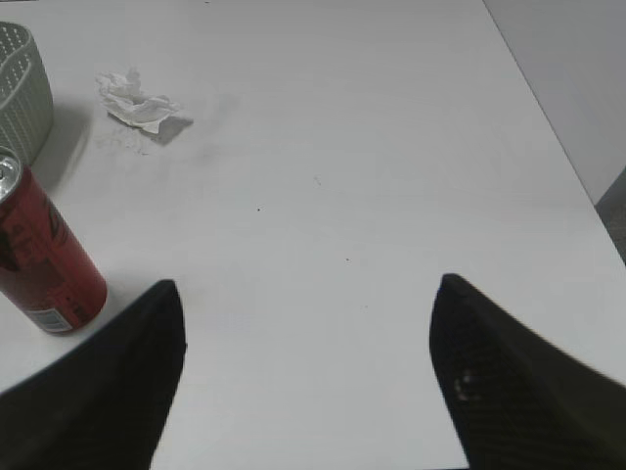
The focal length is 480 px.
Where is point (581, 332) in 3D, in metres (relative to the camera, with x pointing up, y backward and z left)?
(-0.082, -0.347, -0.191)

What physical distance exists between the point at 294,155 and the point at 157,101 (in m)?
0.146

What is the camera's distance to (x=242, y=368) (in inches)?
13.38

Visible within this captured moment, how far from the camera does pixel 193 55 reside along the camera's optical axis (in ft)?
1.914

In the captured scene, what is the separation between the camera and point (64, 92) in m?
0.545

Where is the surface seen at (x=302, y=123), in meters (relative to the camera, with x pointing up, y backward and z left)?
(0.097, -0.498, 0.013)

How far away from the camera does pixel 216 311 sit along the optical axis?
1.208ft

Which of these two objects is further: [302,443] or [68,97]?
[68,97]

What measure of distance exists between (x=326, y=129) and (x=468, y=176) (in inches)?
5.82

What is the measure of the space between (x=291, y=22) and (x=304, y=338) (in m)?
0.434

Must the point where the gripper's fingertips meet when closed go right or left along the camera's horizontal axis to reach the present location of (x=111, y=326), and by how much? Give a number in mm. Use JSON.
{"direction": "left", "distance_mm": 38}

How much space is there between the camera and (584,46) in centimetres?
42.7

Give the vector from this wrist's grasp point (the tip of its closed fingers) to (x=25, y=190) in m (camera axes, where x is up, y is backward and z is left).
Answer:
(0.040, -0.143, 0.156)

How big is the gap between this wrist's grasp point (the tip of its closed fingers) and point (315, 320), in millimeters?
245

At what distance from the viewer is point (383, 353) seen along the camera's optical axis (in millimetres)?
342

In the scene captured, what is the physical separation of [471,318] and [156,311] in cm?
6.4

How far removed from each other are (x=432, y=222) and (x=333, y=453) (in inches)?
7.95

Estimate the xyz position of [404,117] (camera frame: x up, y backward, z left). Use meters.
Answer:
(0.104, -0.499, -0.093)

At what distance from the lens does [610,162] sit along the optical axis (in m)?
0.395

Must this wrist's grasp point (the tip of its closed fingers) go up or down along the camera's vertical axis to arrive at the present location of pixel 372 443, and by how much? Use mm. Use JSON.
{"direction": "down", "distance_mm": 118}

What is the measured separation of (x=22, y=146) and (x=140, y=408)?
424 millimetres

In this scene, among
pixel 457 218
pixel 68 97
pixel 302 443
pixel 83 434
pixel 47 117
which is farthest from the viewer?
pixel 68 97

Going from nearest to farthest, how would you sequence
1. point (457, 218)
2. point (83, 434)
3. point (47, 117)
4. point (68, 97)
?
point (83, 434) → point (457, 218) → point (47, 117) → point (68, 97)

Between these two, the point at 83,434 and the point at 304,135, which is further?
the point at 304,135

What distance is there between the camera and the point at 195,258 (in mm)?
399

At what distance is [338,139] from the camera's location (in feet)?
1.580

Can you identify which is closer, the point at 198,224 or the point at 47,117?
the point at 198,224
